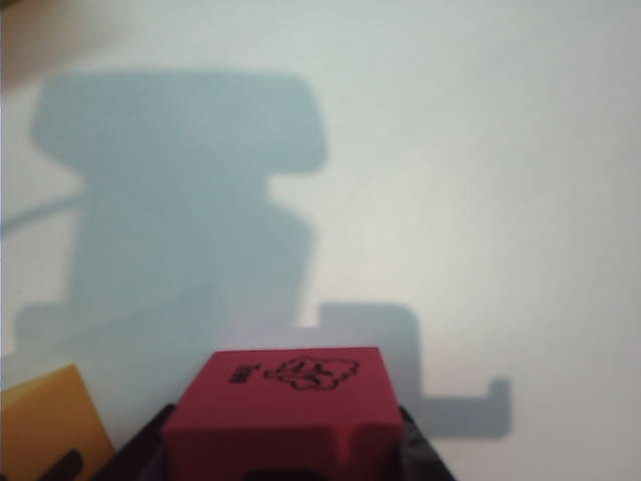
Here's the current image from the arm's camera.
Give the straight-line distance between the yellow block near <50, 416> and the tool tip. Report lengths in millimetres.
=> 73
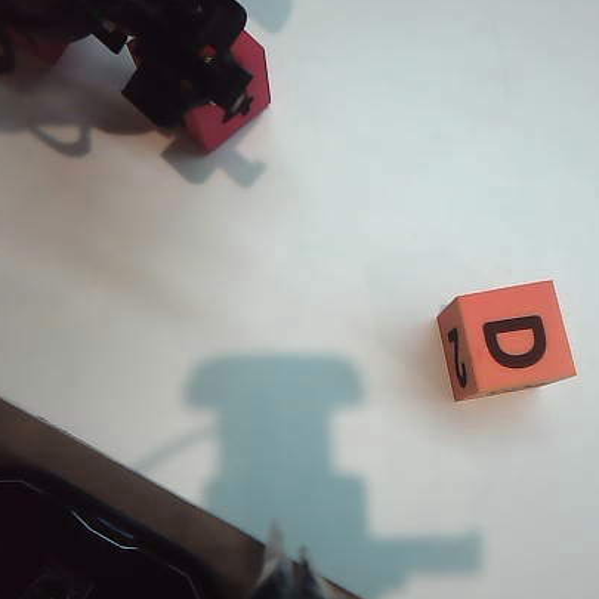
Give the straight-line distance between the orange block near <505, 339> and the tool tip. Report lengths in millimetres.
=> 257
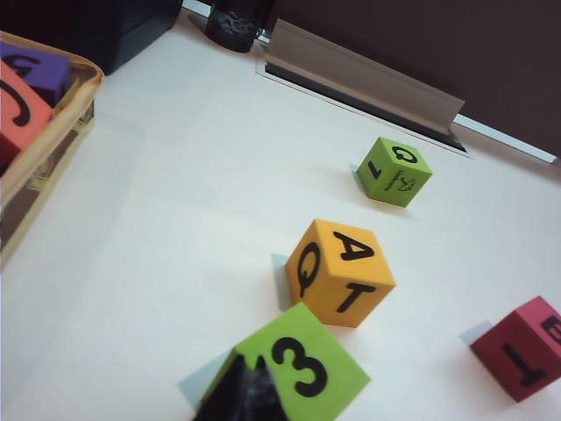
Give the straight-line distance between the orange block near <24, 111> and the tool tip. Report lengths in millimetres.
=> 225
